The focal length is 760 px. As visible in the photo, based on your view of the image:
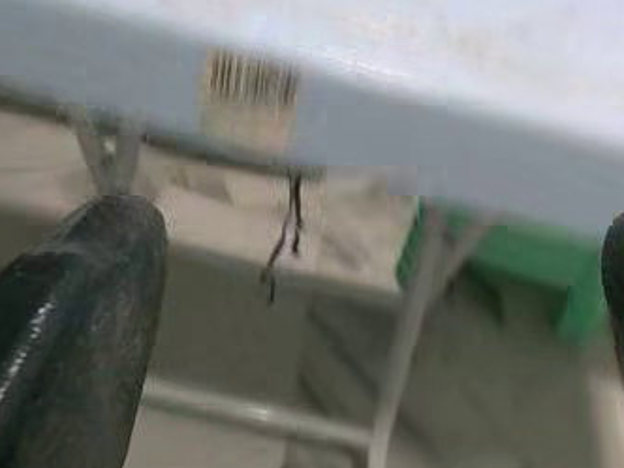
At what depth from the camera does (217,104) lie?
0.777ft

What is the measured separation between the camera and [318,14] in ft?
0.789

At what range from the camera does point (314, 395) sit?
1.035m

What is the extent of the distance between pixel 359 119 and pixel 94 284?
17.0 centimetres

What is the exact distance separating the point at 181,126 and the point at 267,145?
2.9 centimetres

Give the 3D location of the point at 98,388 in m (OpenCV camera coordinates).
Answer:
(-0.021, 0.015, 0.075)

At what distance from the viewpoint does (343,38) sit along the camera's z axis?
232 mm

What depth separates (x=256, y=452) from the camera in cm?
95.5

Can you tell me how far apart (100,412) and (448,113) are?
0.177 meters

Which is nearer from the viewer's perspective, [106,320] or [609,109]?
[106,320]

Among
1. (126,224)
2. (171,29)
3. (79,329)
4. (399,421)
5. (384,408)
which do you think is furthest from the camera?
(399,421)

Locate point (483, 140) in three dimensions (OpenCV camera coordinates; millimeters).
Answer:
(54, -30, 236)

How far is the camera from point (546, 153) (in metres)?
0.236

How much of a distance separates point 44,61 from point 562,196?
0.171m

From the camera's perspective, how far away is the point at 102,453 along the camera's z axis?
0.257ft

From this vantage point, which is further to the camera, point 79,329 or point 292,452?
point 292,452

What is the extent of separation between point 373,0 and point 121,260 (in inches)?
7.89

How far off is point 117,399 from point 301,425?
0.820 metres

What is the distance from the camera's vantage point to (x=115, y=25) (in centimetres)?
22.8

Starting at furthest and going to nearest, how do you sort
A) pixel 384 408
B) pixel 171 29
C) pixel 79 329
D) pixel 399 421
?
pixel 399 421 > pixel 384 408 > pixel 171 29 > pixel 79 329

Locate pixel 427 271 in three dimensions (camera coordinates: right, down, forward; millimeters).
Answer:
(118, 38, 778)

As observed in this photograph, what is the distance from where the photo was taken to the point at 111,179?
0.771m

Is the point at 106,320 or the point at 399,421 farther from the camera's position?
the point at 399,421
